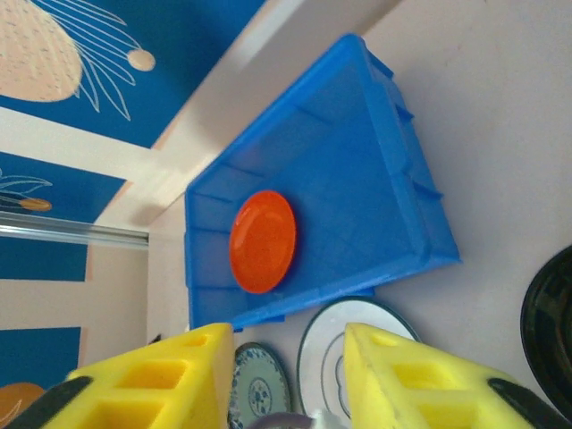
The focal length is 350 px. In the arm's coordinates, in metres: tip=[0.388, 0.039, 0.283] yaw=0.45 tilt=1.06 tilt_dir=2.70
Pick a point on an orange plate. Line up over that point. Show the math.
Orange plate: pixel (263, 234)
Going straight down, the gripper lands at: (546, 324)
Error right in the image ~ -0.338 m
Error up in the image ~ 0.124 m
Image right, in the arm's axes = (cos(yaw), sin(yaw)) = (cos(0.45), sin(0.45)) = (0.900, 0.435)
Image up, in the arm's axes = (-sin(yaw), cos(yaw)) = (-0.435, 0.900)
Move = error right * image right + error up * image up = -0.338 * (0.900, 0.435) + 0.124 * (-0.435, 0.900) = (-0.358, -0.035) m
Target = tip + move = (0.388, 0.039) + (-0.358, -0.035) = (0.030, 0.004) m
Distance to move = sqrt((-0.358)**2 + (-0.035)**2) = 0.360 m
Already lined up (within 0.02 m)? 0.360 >= 0.02, so no
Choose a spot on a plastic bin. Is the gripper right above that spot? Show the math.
Plastic bin: pixel (334, 145)
Going straight down, the gripper lands at: (546, 324)
Error right in the image ~ -0.197 m
Error up in the image ~ 0.222 m
Image right, in the arm's axes = (cos(yaw), sin(yaw)) = (cos(0.45), sin(0.45)) = (0.900, 0.435)
Image up, in the arm's axes = (-sin(yaw), cos(yaw)) = (-0.435, 0.900)
Move = error right * image right + error up * image up = -0.197 * (0.900, 0.435) + 0.222 * (-0.435, 0.900) = (-0.274, 0.114) m
Target = tip + move = (0.388, 0.039) + (-0.274, 0.114) = (0.114, 0.153) m
Distance to move = sqrt((-0.274)**2 + 0.114**2) = 0.297 m
Lined up (within 0.02 m)? 0.297 >= 0.02, so no
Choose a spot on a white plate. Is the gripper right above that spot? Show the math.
White plate: pixel (320, 361)
Going straight down, the gripper lands at: (546, 324)
Error right in the image ~ -0.236 m
Error up in the image ~ -0.047 m
Image right, in the arm's axes = (cos(yaw), sin(yaw)) = (cos(0.45), sin(0.45)) = (0.900, 0.435)
Image up, in the arm's axes = (-sin(yaw), cos(yaw)) = (-0.435, 0.900)
Move = error right * image right + error up * image up = -0.236 * (0.900, 0.435) + (-0.047) * (-0.435, 0.900) = (-0.192, -0.145) m
Target = tip + move = (0.388, 0.039) + (-0.192, -0.145) = (0.196, -0.106) m
Distance to move = sqrt((-0.192)**2 + (-0.145)**2) = 0.241 m
Lined up (within 0.02 m)? 0.241 >= 0.02, so no
